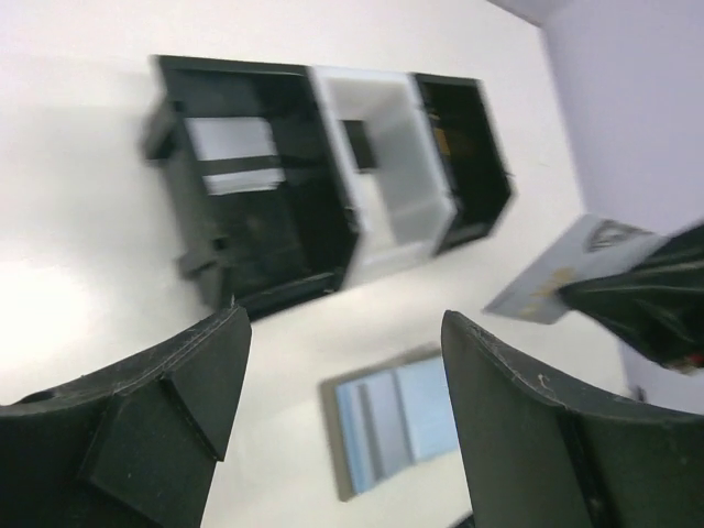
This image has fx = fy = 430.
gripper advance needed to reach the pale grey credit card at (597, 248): 7 centimeters
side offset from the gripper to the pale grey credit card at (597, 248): right 13 centimeters
